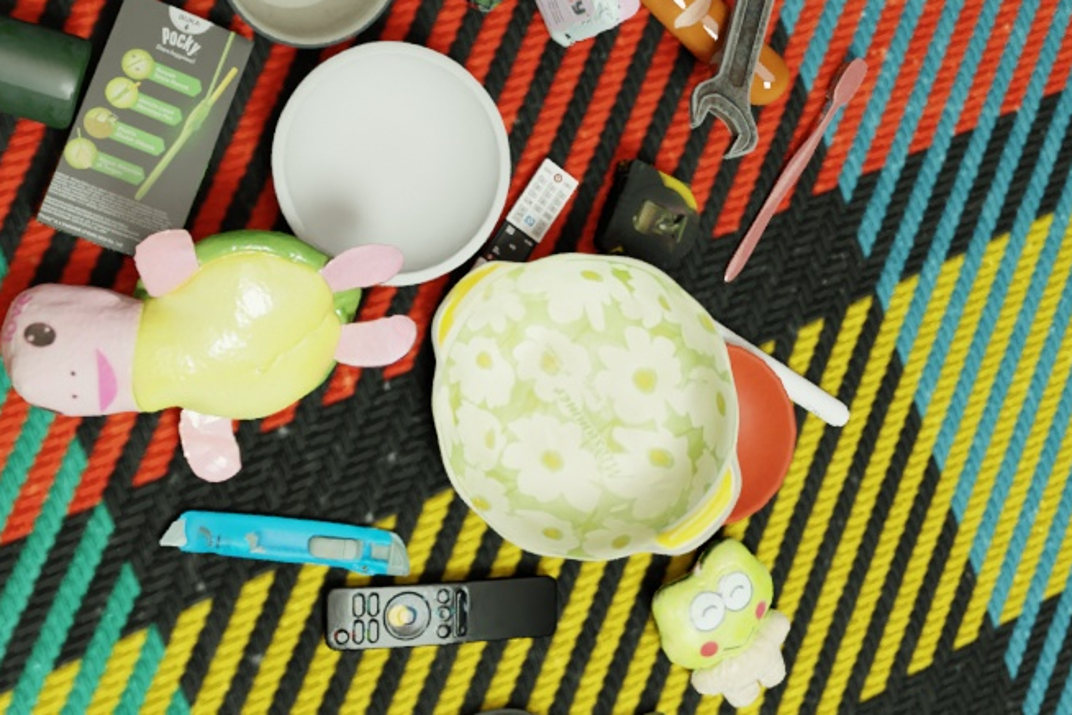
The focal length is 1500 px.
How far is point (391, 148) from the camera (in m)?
0.92
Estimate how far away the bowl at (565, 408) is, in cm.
95.0
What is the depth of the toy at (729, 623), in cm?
101.1
